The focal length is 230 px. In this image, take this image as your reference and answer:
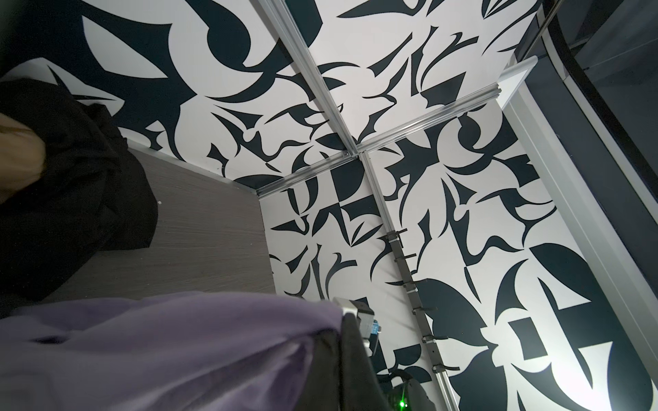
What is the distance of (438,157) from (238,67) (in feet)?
2.230

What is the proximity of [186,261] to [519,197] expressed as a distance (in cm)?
95.7

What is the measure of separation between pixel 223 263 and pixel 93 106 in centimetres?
40.8

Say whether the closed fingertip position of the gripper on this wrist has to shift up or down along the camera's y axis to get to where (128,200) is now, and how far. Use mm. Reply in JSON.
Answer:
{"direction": "up", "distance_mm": 46}

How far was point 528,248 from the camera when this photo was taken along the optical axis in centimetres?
70.0

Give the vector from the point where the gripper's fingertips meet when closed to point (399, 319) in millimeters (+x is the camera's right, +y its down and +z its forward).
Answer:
(209, 324, 661)

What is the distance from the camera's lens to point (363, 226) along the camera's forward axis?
845mm

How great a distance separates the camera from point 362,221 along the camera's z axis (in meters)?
0.848

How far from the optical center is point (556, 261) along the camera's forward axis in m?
0.675

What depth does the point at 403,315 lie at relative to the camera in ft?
2.473

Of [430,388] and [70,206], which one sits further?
[430,388]

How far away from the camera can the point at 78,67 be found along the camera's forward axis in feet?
1.172

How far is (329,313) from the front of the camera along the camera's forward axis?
90mm

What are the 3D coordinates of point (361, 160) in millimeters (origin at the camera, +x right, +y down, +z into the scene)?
(96, -132, 882)

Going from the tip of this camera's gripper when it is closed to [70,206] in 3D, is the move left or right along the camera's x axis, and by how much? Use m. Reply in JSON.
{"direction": "left", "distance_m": 0.338}

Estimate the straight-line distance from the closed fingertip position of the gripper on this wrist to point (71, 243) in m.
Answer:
0.398

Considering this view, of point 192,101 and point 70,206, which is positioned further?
point 192,101

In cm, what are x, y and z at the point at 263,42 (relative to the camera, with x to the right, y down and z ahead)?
(-13.4, -26.6, 42.1)

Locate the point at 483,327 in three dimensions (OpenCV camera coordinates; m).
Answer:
(0.443, 0.367, 0.692)

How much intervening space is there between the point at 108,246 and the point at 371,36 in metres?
0.599

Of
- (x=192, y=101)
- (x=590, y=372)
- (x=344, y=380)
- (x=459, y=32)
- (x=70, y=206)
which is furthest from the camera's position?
(x=590, y=372)

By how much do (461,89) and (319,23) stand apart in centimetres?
55.8

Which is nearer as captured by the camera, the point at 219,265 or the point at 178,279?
the point at 178,279

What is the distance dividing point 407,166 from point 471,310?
47.8cm

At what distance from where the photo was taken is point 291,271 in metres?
0.885

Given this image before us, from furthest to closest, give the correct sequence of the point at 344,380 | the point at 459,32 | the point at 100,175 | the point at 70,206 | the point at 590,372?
the point at 590,372, the point at 459,32, the point at 100,175, the point at 70,206, the point at 344,380

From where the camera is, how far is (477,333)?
0.694 metres
